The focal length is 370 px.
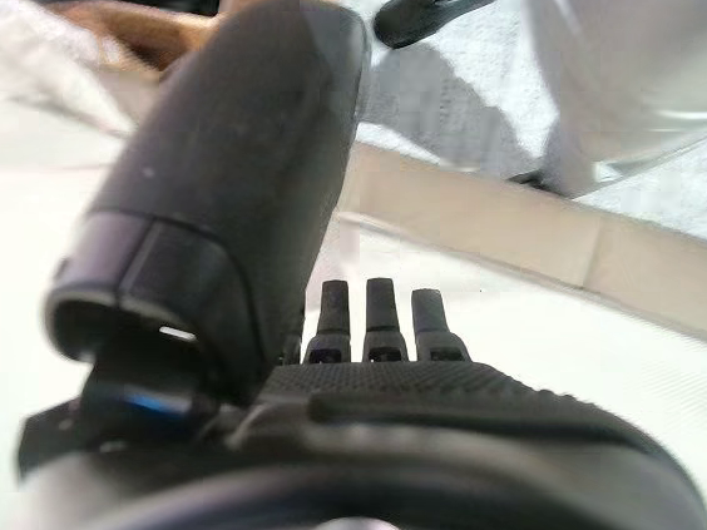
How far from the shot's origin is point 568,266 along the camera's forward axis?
339 mm

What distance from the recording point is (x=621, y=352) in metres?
0.322

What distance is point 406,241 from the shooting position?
36.0 cm

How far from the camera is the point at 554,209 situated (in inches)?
13.62

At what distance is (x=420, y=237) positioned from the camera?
35.9 centimetres

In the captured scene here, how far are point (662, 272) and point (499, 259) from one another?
0.411ft

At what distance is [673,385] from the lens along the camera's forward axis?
316mm

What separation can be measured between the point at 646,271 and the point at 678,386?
94 mm

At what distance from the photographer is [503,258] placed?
347mm

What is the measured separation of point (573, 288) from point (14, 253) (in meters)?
0.580

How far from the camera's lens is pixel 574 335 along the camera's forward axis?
328 mm

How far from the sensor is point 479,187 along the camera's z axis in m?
0.359

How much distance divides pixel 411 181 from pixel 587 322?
192 mm

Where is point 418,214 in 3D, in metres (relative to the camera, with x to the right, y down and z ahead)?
(0.061, -0.047, 0.363)

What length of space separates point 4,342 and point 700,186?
82.7 cm

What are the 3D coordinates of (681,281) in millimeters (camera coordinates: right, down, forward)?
(265, 13, 325)

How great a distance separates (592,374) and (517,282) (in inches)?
3.70

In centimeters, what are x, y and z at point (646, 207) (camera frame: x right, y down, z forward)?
(37.0, -7.3, 50.7)
